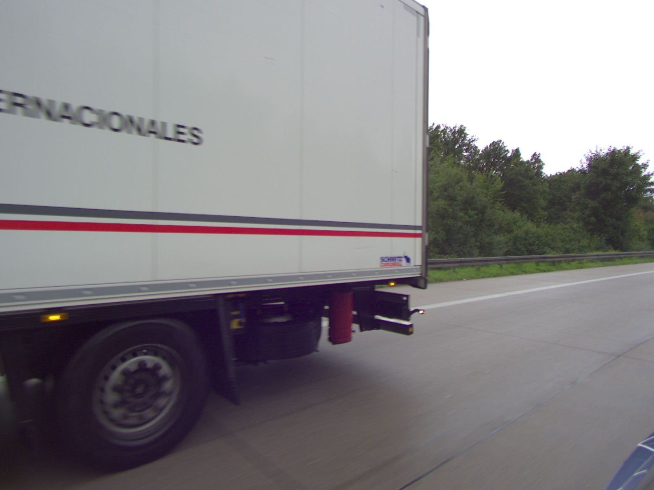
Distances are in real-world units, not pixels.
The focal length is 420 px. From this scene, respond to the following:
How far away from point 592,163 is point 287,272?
44935mm

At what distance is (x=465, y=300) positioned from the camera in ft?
33.7

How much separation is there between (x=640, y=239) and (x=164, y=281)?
178 feet

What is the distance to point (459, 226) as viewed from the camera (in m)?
25.9

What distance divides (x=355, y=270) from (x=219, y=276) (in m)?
1.41

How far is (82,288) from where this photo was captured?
7.50ft

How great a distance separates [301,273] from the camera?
3.32 meters

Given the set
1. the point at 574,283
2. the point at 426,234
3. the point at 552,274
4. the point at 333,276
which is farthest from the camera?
the point at 426,234

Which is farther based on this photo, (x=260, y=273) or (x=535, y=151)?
(x=535, y=151)

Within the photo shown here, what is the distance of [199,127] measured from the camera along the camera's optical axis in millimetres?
2848

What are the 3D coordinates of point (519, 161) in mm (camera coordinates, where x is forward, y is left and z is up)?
(73994, -33954, 14205)

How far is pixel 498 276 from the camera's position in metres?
17.5

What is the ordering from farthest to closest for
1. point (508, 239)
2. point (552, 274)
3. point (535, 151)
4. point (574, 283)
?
point (535, 151) → point (508, 239) → point (552, 274) → point (574, 283)

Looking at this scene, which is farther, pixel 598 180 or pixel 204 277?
pixel 598 180

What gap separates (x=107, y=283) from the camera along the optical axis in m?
2.43

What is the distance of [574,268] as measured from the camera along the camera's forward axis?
22735mm

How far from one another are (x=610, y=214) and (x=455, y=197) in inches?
882

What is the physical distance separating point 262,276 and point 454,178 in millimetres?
27177

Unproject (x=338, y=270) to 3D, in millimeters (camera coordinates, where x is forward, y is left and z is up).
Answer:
(3696, -97, -220)

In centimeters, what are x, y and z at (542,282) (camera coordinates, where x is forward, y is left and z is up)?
(1470, -747, -127)

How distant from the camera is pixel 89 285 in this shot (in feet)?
7.56

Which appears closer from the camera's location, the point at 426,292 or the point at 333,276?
the point at 333,276

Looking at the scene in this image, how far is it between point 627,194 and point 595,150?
5.73 m
